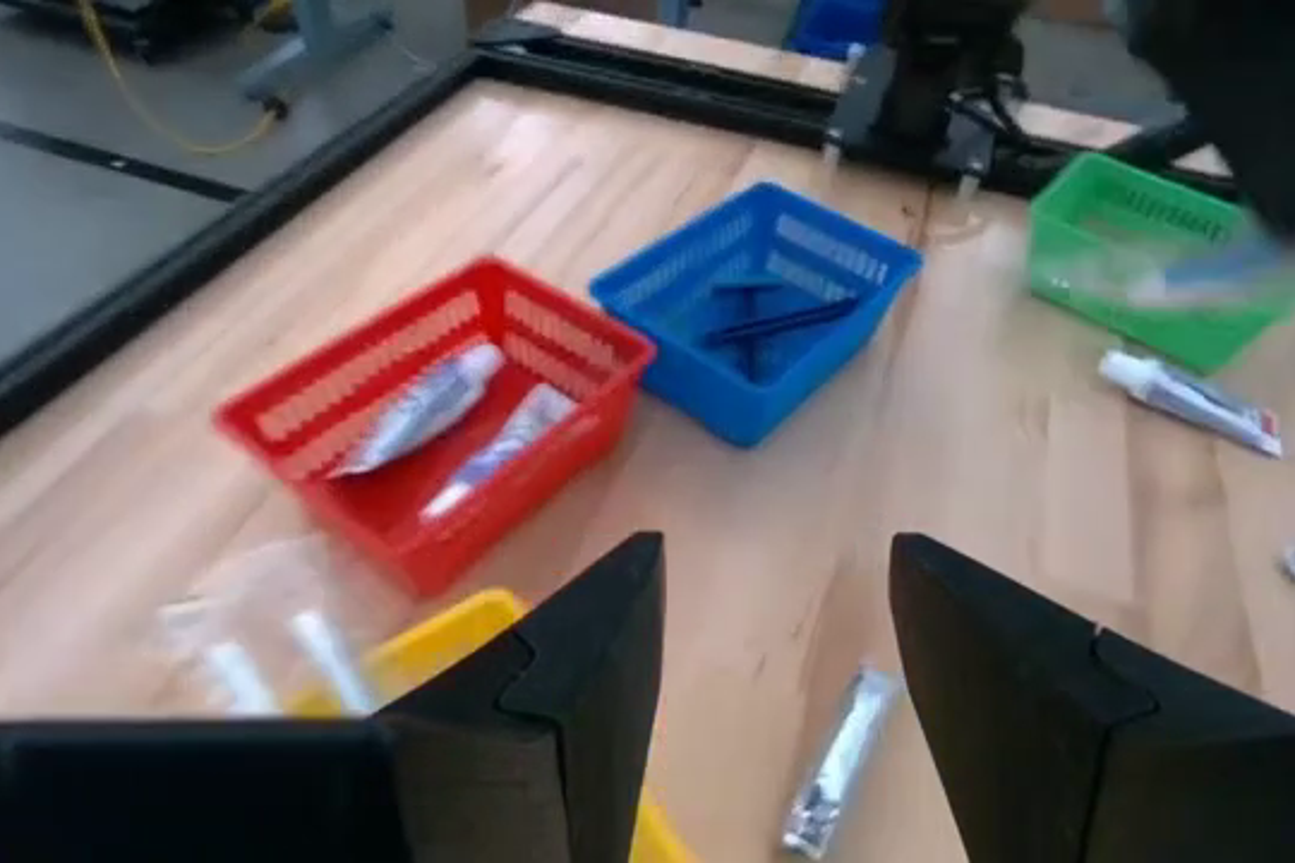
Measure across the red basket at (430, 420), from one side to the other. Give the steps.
Physical size ≈ 11.3 cm
Opposite edges: (378, 317), (536, 505)
Size in the image = √((536 − 378)² + (505 − 317)²) = 246 px
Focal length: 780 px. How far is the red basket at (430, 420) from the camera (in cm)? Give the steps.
Depth = focal length × physical size ÷ size in the image = 780 × 11.3 ÷ 246 = 35.8 cm
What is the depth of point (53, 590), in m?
0.304
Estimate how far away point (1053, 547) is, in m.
0.362
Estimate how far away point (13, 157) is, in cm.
196.2
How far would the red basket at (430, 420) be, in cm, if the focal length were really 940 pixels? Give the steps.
Depth = focal length × physical size ÷ size in the image = 940 × 11.3 ÷ 246 = 43.2 cm
